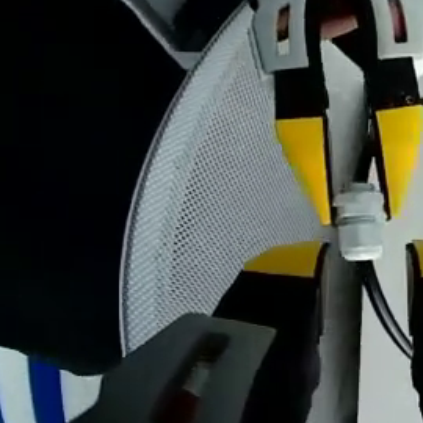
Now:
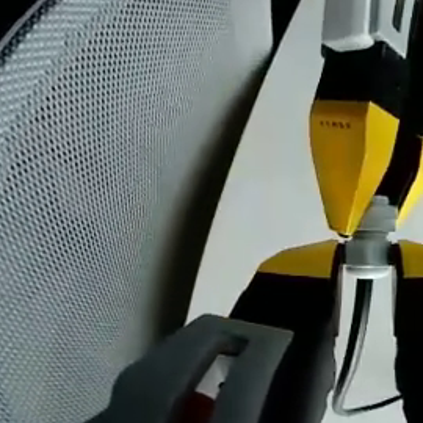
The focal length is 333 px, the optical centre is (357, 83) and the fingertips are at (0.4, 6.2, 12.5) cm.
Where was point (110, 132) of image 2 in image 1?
[244, 214]
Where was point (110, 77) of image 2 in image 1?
[225, 171]
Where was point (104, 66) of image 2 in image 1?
[217, 166]
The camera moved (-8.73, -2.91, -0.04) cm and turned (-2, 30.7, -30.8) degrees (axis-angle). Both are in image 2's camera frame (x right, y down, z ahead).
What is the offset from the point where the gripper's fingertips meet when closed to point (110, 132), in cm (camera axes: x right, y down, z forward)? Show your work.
Match in image 1: (244, 214)
Lens distortion: too large to triangulate
Estimated depth ≈ 15.8 cm
Right of the camera ≈ -14.8 cm
Down from the camera ≈ 2.9 cm
Offset = (right, down, depth) − fingertips = (-14.8, 2.9, 15.8) − (0.4, 6.2, 12.5) = (-15.2, -3.3, 3.3) cm
Would closing now pinch that exact spot? no
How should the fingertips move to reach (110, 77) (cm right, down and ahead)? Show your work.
Match in image 1: (225, 171)
Lens distortion: too large to triangulate
Estimated depth ≈ 15.4 cm
Right of the camera ≈ -14.3 cm
Down from the camera ≈ -0.4 cm
Offset = (right, down, depth) − fingertips = (-14.3, -0.4, 15.4) − (0.4, 6.2, 12.5) = (-14.7, -6.6, 2.9) cm
Would closing now pinch that exact spot? no
